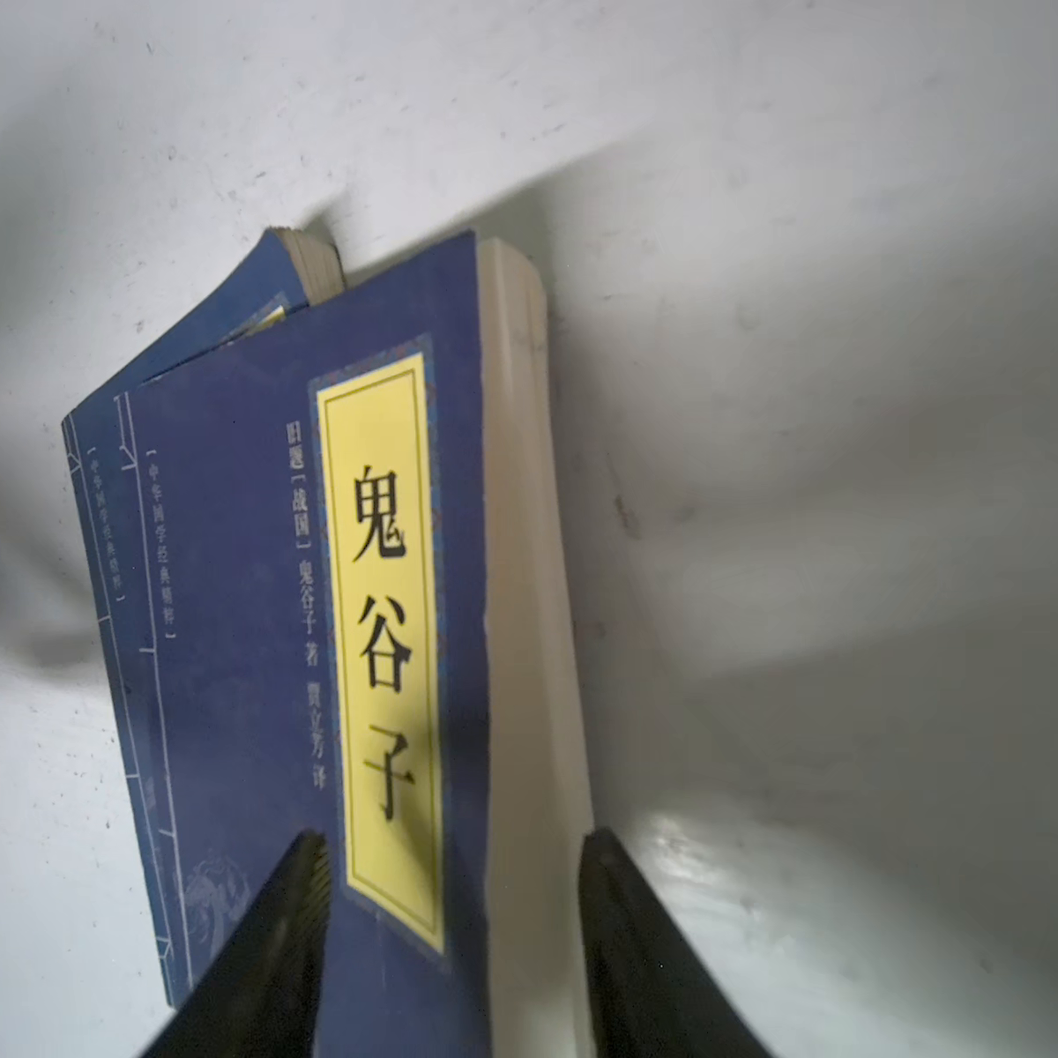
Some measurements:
Which half of the photo would you search to find the book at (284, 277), right or left? Left
After turning this image 90 degrees to the right, is the book in the top or bottom half? Top
